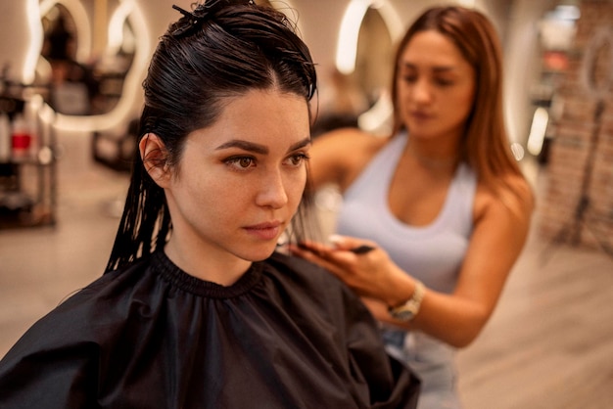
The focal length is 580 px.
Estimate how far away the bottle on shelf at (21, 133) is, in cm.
324.8
